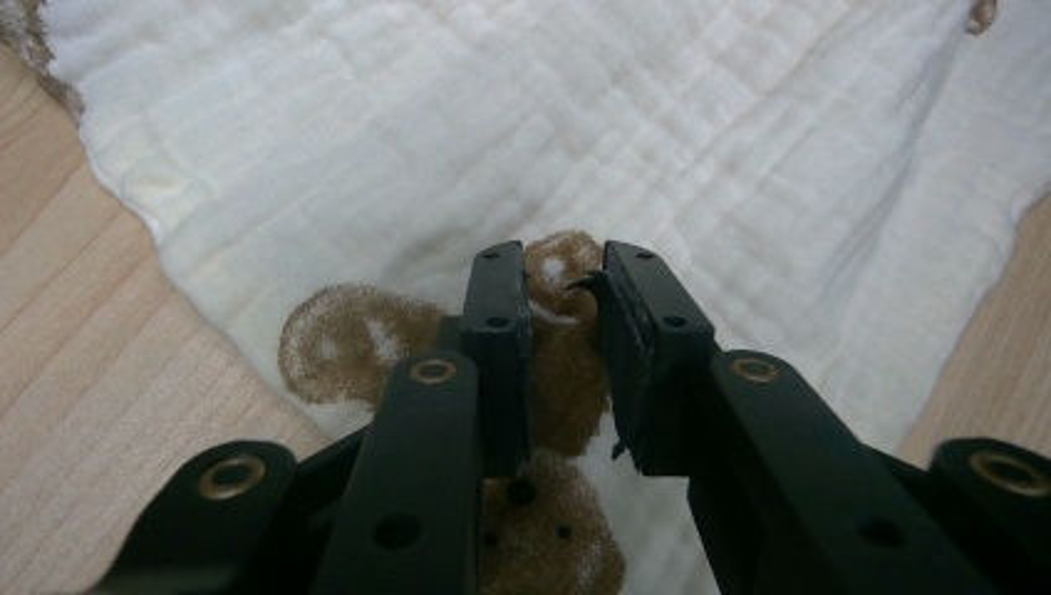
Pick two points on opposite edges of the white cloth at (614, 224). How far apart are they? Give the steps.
Real span ≈ 19.8 cm
Edge pixels: (147, 224), (1015, 224)
Span in pixels = 1015 − 147 = 868 px
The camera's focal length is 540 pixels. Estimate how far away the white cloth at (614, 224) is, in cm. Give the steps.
Distance = focal length × real span ÷ span in pixels = 540 × 19.8 ÷ 868 = 12.3 cm
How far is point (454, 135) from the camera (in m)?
0.124
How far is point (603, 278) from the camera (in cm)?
9.8
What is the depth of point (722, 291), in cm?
11.8
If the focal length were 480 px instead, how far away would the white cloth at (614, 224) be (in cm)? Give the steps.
Distance = focal length × real span ÷ span in pixels = 480 × 19.8 ÷ 868 = 10.9 cm
